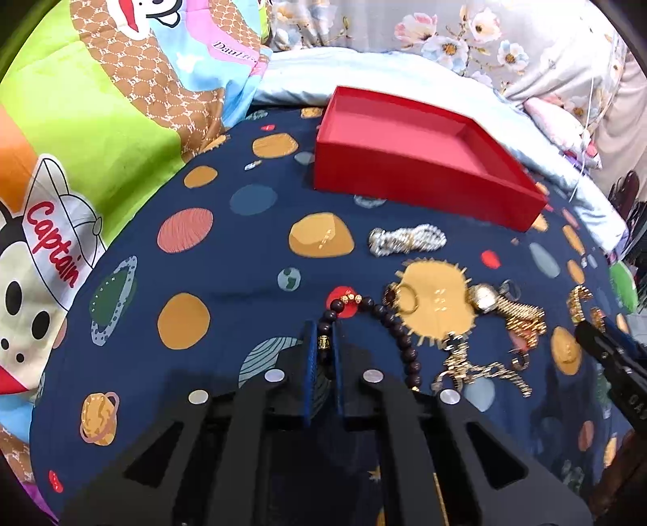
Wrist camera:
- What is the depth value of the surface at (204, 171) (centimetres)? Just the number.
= 22.6
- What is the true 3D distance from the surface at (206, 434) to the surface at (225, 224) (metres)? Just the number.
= 0.155
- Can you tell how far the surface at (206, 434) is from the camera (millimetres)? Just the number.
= 50
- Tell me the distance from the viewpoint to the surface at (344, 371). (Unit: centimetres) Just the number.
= 7.5
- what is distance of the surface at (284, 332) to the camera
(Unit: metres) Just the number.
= 0.132
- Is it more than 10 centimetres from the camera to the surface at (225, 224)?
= yes
